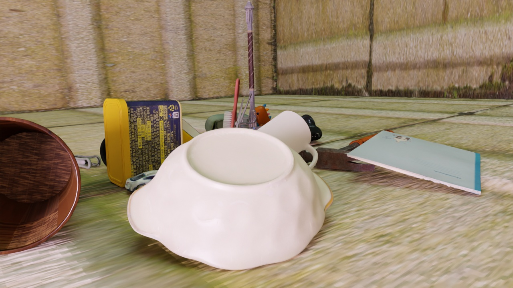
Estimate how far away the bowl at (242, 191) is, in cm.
37.7
